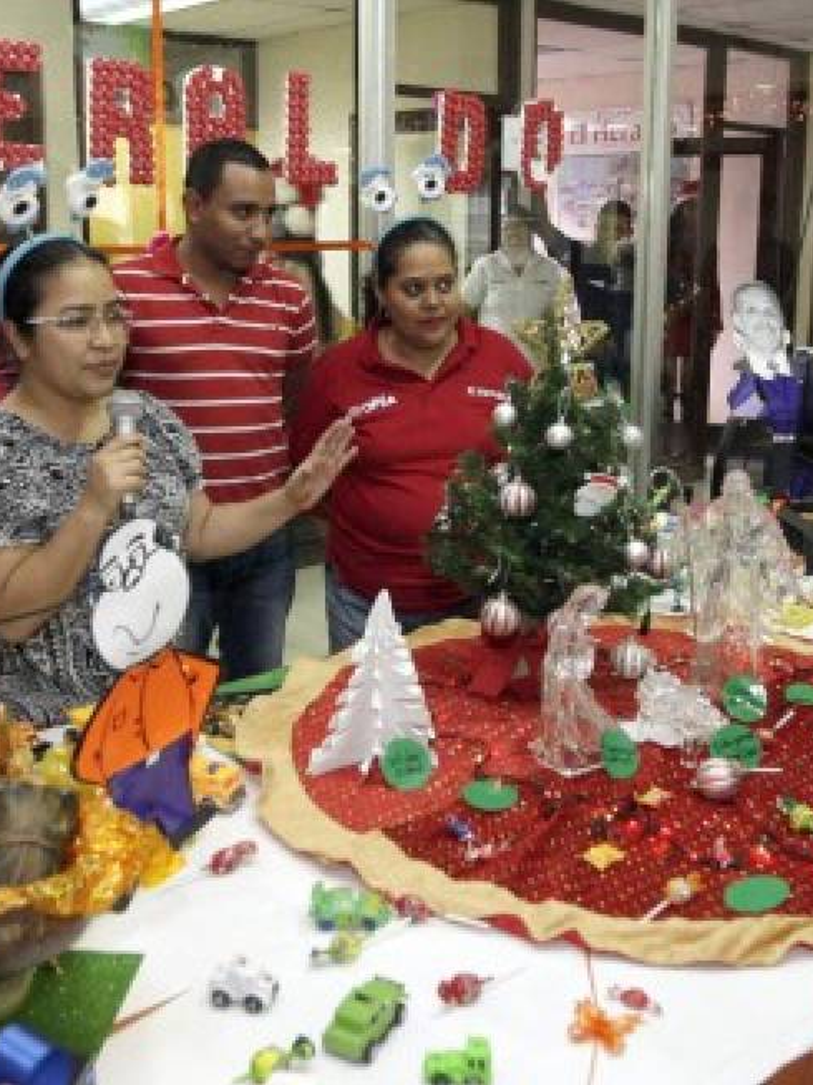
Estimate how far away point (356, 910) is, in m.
1.401
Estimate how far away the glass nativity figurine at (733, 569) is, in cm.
209.2
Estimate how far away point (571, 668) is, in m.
1.790
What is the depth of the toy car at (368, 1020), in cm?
119.2
